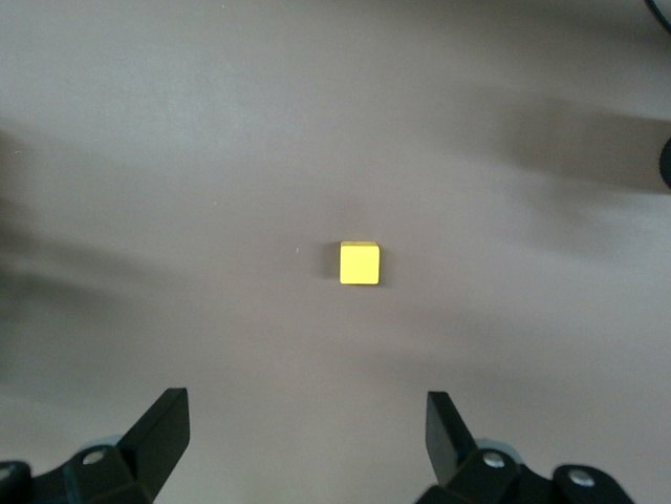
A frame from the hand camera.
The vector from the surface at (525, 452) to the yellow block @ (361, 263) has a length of 390 millimeters.
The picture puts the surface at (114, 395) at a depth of 605 millimeters.
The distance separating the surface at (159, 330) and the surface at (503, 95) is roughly 582 millimeters.
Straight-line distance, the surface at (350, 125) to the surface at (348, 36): 114 millimeters.
